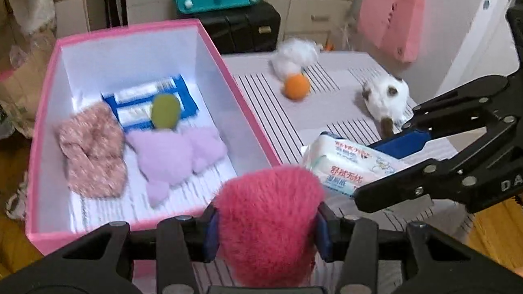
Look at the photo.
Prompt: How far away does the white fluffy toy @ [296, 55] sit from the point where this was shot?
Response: 48.5 cm

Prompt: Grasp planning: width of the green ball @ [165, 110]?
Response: 3.9 cm

